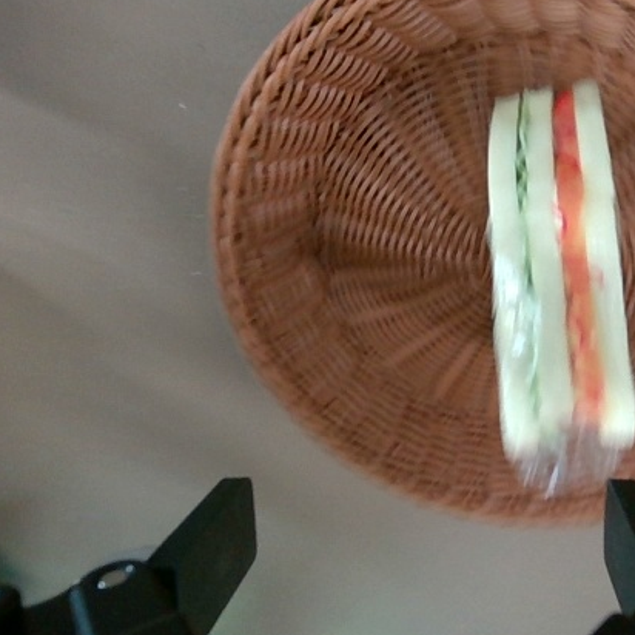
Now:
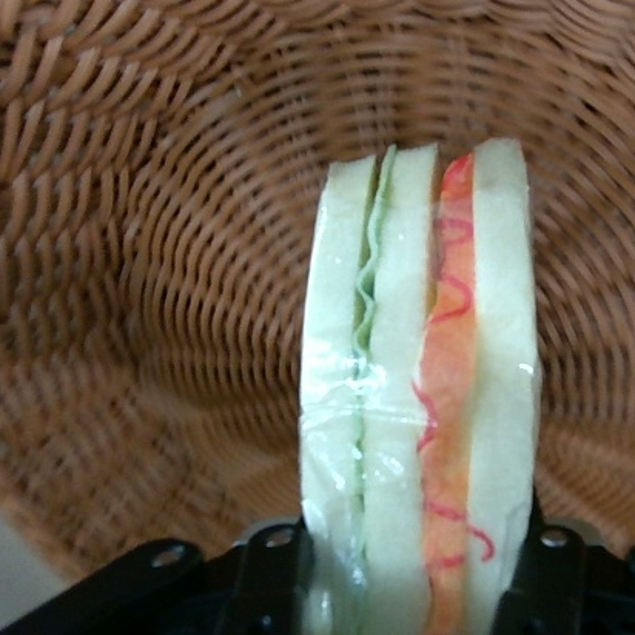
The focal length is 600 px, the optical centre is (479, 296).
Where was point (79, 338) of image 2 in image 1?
[296, 266]
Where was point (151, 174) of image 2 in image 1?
[336, 155]
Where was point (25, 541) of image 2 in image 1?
[279, 396]
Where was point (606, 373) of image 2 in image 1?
out of view
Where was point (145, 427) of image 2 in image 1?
[335, 326]
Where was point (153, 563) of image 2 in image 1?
on the gripper
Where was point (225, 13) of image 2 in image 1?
[387, 51]
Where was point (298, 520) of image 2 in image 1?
on the gripper
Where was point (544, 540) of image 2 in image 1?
on the gripper
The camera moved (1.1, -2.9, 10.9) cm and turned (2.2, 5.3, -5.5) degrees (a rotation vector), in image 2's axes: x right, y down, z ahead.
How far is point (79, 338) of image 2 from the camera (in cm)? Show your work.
Match in image 1: (296, 266)
Lens distortion: small
Corrected for the turn = (296, 266) rotated by (-2.2, -5.3, 5.5) degrees = (237, 268)
Shift in x = 237 - 79 = 158 px
Pixels from centre = 237 - 479 = -242 px
Depth = (focal length · move right - pixels from centre · move ahead) / shift = (600 · 1.1 - (-242) · 10.9) / 158 = (660 - (-2637.8)) / 158 = 3297.8 / 158 = 20.9 cm
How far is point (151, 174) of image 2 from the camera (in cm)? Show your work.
Match in image 1: (336, 155)
Lens distortion: small
Corrected for the turn = (336, 155) rotated by (-2.2, -5.3, 5.5) degrees = (291, 160)
Shift in x = 291 - 151 = 140 px
Pixels from centre = 291 - 479 = -188 px
Depth = (focal length · move right - pixels from centre · move ahead) / shift = (600 · 1.1 - (-188) · 10.9) / 140 = (660 - (-2049.2)) / 140 = 2709.2 / 140 = 19.4 cm
